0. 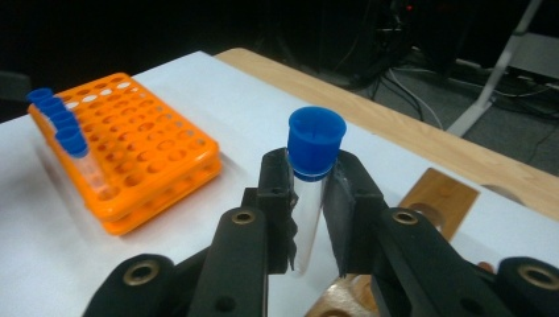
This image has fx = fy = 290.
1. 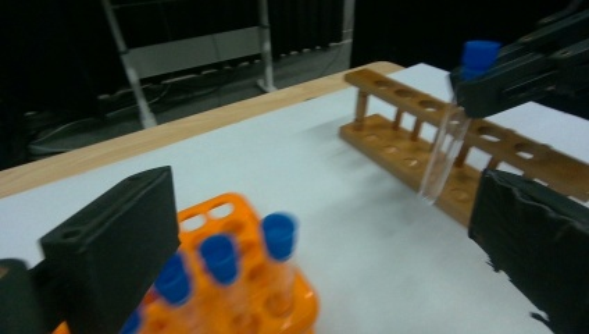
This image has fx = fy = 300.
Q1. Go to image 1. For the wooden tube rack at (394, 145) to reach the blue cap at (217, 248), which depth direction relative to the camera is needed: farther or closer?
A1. closer

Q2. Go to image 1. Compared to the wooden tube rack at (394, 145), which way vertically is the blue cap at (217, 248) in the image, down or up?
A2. down

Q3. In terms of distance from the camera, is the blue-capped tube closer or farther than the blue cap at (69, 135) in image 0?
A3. closer

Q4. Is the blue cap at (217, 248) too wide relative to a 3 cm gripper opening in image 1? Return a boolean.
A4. false

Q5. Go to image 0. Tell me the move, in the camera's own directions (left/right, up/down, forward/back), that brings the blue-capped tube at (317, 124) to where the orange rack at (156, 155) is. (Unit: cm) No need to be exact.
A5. 13 left, 1 down and 21 forward

